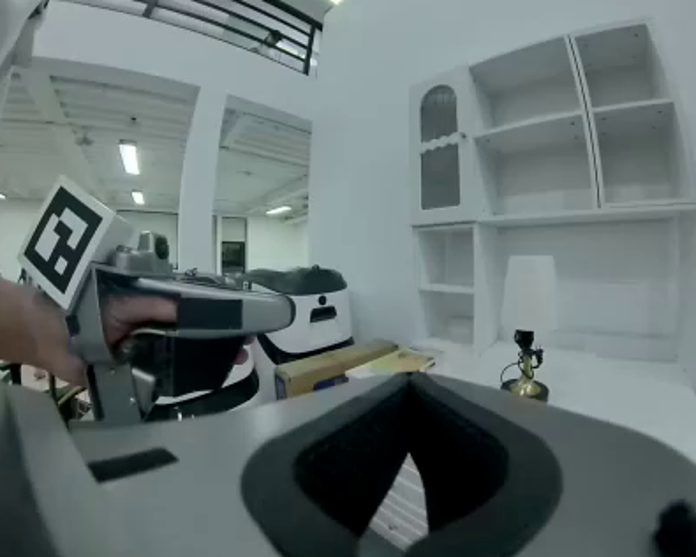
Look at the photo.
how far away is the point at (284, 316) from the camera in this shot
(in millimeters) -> 191 mm, roughly.
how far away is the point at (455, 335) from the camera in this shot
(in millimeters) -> 1147 mm, roughly.
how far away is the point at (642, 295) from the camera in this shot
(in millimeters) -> 583 mm, roughly.
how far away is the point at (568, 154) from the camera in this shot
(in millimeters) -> 724 mm, roughly.
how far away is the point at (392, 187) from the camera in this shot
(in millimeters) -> 1455 mm, roughly.
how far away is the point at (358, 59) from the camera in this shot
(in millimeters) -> 1663 mm, roughly.
